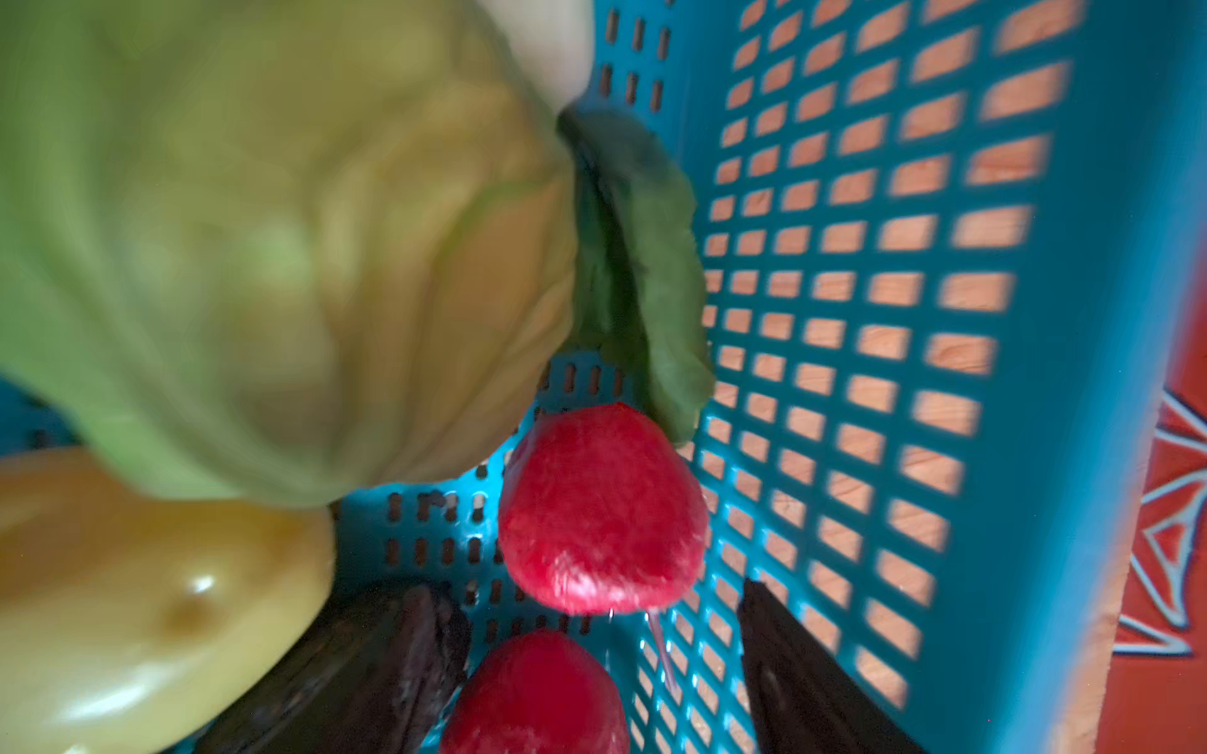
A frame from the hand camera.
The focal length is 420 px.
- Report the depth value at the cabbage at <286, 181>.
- 0.043 m, roughly.
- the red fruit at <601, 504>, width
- 0.054 m wide.
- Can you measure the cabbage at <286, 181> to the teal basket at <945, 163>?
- Approximately 0.110 m.
